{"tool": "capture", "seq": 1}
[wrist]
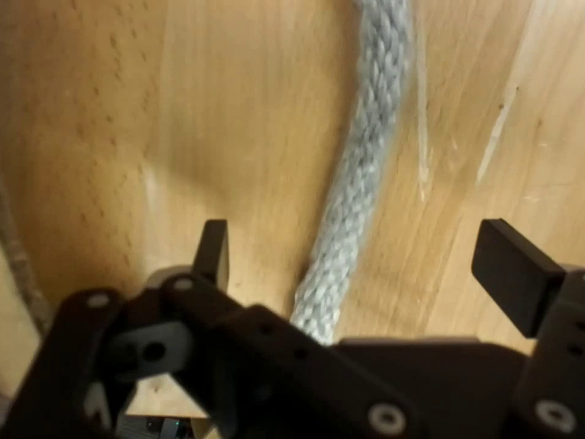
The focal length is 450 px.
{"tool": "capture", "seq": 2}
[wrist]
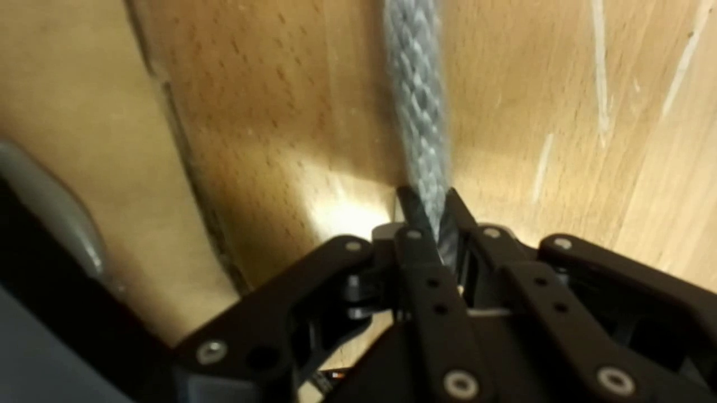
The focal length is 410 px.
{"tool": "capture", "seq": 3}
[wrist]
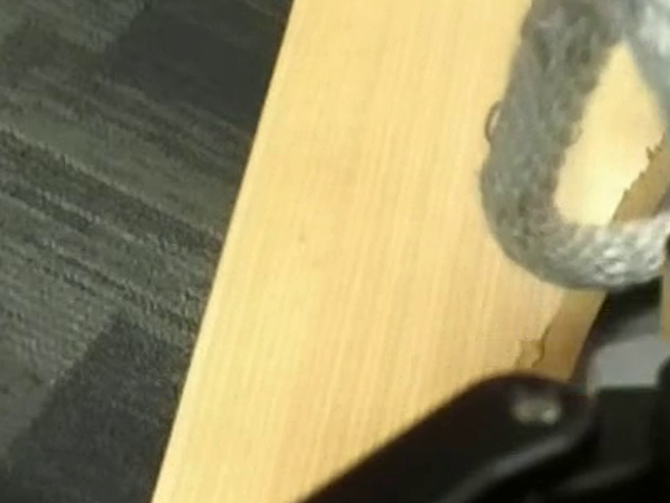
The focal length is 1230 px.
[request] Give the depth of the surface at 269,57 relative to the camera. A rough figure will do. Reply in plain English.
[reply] The surface at 269,57 has a depth from the camera of 156 centimeters.
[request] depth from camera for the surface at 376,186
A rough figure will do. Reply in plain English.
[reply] The range from the camera to the surface at 376,186 is 47 centimeters.
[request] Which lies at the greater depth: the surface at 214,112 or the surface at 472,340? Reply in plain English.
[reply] Of the surface at 214,112 and the surface at 472,340, the more distant from the viewpoint is the surface at 214,112.
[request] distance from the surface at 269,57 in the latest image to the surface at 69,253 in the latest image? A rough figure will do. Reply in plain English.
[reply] A straight line from the surface at 269,57 in the latest image to the surface at 69,253 in the latest image would be 34 centimeters long.
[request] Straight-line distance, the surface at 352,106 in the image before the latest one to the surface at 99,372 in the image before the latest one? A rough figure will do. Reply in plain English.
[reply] The distance separating the surface at 352,106 in the image before the latest one and the surface at 99,372 in the image before the latest one is roughly 11 centimeters.
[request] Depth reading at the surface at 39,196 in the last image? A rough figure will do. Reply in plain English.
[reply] The surface at 39,196 in the last image has a depth from the camera of 146 centimeters.
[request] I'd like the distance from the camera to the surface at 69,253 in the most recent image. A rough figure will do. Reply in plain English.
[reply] The camera depth at the surface at 69,253 in the most recent image is 143 centimeters.
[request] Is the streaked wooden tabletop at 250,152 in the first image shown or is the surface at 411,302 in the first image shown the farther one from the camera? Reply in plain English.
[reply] Of the streaked wooden tabletop at 250,152 in the first image shown and the surface at 411,302 in the first image shown, the one farther from the camera is the surface at 411,302 in the first image shown.
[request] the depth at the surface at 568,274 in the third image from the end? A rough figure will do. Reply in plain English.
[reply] The surface at 568,274 in the third image from the end is at a depth of 12 centimeters.
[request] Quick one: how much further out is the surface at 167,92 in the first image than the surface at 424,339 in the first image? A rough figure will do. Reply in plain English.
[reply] The offset in depth of the surface at 167,92 in the first image relative to the surface at 424,339 in the first image is 6 centimeters.
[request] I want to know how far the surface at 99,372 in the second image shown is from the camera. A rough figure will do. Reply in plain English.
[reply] The estimated depth of the surface at 99,372 in the second image shown from the camera is 9 centimeters.
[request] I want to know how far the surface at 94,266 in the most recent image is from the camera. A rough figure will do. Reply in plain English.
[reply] From where the picture was taken, the surface at 94,266 in the most recent image is about 142 centimeters away.
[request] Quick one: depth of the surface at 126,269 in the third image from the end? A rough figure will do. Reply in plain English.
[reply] The depth of the surface at 126,269 in the third image from the end is 17 centimeters.
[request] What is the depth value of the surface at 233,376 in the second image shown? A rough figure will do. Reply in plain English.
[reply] The depth of the surface at 233,376 in the second image shown is 8 centimeters.
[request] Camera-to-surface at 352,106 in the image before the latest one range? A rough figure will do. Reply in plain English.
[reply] From the lens, the surface at 352,106 in the image before the latest one is about 15 centimeters away.
